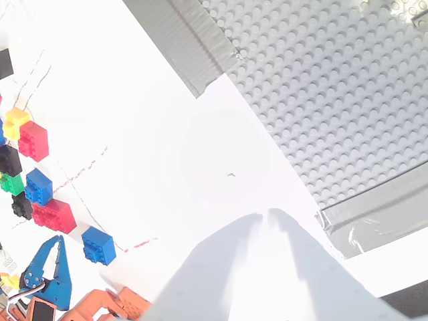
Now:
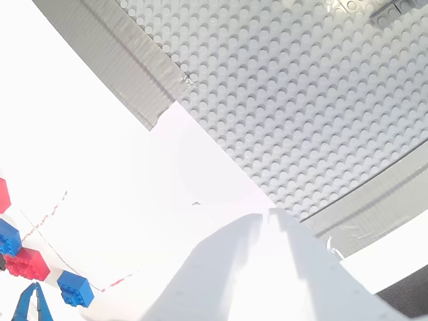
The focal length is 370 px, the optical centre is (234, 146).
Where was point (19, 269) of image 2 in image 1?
[45, 219]
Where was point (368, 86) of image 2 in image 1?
[405, 85]
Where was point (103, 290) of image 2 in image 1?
[126, 250]
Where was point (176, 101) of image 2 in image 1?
[225, 74]
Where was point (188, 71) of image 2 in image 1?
[239, 47]
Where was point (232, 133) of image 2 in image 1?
[274, 111]
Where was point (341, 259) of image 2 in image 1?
[360, 252]
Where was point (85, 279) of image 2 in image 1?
[111, 237]
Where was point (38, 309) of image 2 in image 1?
[56, 262]
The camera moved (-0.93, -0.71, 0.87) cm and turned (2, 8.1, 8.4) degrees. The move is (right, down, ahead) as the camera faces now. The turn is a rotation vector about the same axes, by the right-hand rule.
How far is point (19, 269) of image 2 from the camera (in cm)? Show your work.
Same point in image 1: (45, 219)
Lens distortion: too large to triangulate
Estimated depth ≈ 32.0 cm
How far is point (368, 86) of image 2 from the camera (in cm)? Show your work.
Same point in image 1: (405, 85)
Lens distortion: too large to triangulate
Estimated depth ≈ 19.1 cm
